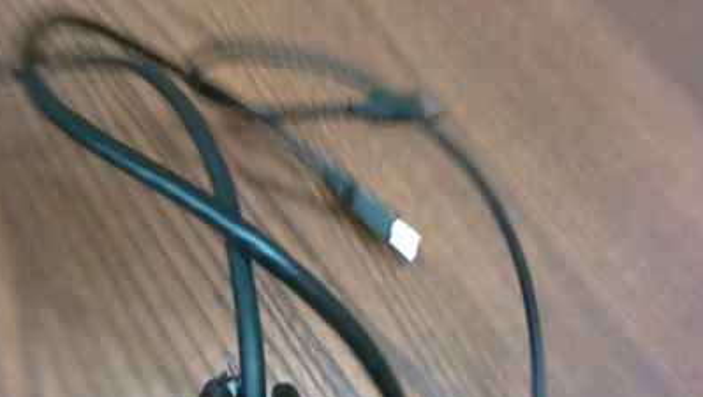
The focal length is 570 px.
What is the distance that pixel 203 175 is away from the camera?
234 mm

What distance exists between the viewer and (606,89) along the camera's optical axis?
0.34m

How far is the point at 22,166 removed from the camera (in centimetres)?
21.0

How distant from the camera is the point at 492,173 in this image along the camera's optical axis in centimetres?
28.3

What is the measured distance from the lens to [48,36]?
247 millimetres

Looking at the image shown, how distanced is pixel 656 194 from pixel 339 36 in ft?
0.58

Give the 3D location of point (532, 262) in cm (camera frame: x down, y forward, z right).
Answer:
(2.8, 26.3, 7.7)

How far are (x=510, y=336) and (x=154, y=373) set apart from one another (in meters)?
0.14

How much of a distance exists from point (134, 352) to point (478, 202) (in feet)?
0.54

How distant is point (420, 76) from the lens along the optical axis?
0.30 meters

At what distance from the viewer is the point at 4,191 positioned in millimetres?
202

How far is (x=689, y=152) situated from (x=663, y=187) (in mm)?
37

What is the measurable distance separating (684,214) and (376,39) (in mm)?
176

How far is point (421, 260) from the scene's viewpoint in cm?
24.5

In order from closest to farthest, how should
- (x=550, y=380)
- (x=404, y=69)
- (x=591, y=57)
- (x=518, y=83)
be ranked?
1. (x=550, y=380)
2. (x=404, y=69)
3. (x=518, y=83)
4. (x=591, y=57)

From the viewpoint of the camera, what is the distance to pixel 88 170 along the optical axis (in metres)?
0.22

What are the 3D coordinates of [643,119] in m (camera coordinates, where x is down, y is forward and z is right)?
(-0.043, 0.339, 0.158)

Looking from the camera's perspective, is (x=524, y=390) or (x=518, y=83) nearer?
(x=524, y=390)

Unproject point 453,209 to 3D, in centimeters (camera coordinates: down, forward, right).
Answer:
(0.5, 26.5, 4.4)

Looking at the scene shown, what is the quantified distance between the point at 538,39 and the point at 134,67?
231 millimetres

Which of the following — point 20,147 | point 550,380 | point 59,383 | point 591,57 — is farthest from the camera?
point 591,57

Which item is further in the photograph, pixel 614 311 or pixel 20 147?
pixel 614 311

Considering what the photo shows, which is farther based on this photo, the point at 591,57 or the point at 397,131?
the point at 591,57
